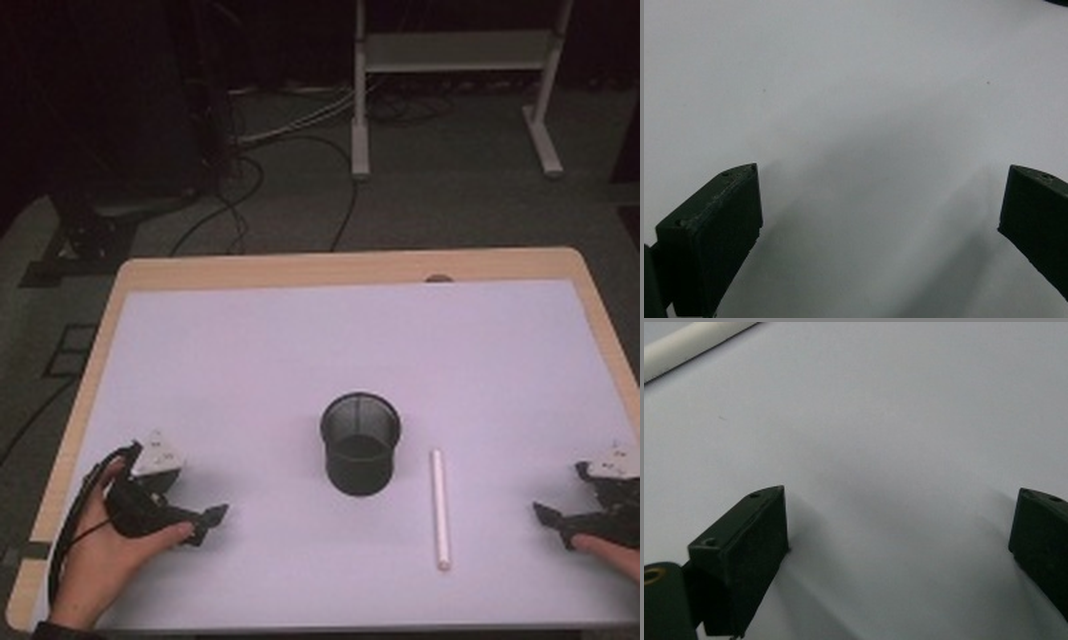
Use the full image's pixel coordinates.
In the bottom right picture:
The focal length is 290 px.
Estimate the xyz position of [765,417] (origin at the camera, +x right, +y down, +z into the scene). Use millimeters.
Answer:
(-41, -29, 133)

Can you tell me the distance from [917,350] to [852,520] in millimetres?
100

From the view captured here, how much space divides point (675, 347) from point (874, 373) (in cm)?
9.8

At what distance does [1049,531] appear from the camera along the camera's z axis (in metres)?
0.070

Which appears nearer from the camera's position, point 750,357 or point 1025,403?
point 1025,403

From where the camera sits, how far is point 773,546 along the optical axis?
3.17 inches

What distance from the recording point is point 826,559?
0.333 ft

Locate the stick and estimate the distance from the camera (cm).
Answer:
(662, 355), 14.3 cm

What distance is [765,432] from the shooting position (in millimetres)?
129

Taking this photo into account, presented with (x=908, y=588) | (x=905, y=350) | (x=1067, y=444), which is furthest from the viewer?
(x=905, y=350)

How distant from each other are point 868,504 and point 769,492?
4.0 centimetres

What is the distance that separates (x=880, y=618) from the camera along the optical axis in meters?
0.092

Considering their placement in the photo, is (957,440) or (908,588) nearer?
(908,588)

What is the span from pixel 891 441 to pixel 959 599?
0.219 ft

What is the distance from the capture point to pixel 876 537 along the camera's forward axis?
10.4cm

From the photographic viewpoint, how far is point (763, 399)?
5.43 inches

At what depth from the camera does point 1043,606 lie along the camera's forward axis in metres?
0.089

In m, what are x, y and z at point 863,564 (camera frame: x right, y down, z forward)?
(0.003, 0.029, 0.100)
